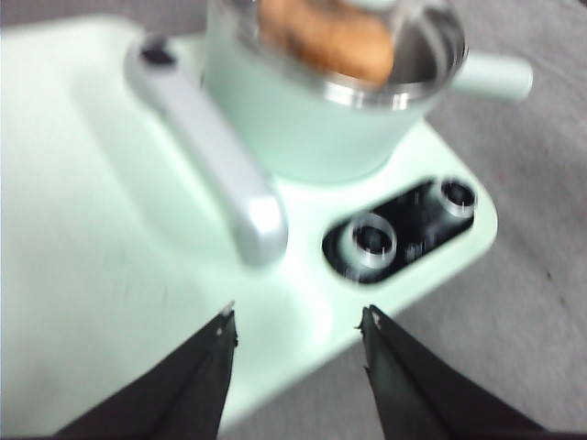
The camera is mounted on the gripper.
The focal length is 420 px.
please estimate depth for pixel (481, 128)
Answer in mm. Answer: I'd say 457 mm.
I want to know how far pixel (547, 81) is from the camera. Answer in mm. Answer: Roughly 544 mm from the viewpoint.
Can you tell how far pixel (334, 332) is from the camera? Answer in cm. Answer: Maybe 23 cm.
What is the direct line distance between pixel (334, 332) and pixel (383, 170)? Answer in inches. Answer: Around 5 in, point to point.
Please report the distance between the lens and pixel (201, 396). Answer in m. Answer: About 0.09 m.
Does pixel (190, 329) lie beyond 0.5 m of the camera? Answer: no
